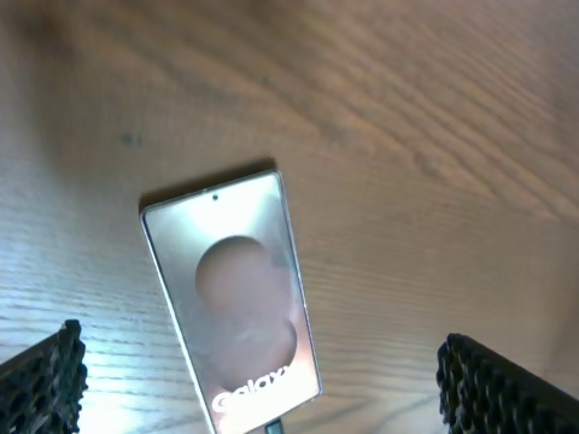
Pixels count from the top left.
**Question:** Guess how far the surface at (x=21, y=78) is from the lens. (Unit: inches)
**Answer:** approximately 6.2 in

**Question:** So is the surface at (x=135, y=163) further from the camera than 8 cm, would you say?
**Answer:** yes

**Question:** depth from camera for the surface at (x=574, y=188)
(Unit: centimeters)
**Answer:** approximately 38.7 cm

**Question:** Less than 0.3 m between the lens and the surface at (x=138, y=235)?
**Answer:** yes

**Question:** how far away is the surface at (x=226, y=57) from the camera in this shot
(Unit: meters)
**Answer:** approximately 0.197 m

